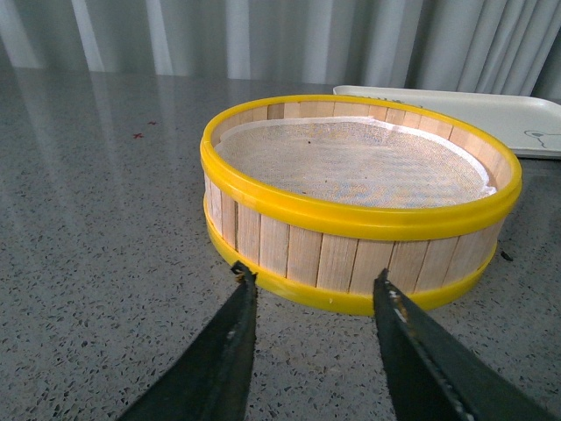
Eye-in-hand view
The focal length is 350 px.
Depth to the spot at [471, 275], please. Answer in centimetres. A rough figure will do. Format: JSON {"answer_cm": 21}
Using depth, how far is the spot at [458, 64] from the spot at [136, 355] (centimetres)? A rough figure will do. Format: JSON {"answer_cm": 75}
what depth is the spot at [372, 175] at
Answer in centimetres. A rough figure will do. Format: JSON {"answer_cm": 29}
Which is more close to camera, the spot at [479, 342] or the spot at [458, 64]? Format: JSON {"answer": "spot at [479, 342]"}
